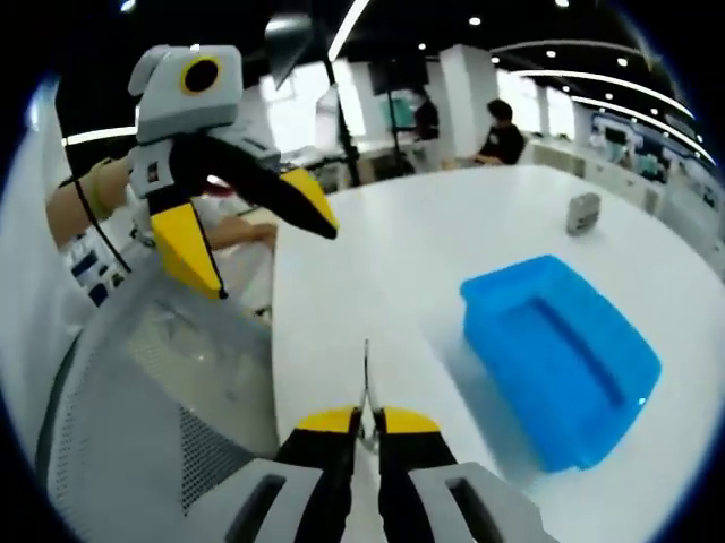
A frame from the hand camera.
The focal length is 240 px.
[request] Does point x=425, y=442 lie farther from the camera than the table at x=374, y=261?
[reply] no
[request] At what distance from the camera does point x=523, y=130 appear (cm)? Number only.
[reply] 329.8
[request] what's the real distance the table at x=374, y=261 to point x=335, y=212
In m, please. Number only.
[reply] 0.264
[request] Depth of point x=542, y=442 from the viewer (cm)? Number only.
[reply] 10.1
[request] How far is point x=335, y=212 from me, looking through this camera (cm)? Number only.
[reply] 53.9
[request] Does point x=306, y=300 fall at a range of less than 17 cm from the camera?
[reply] no
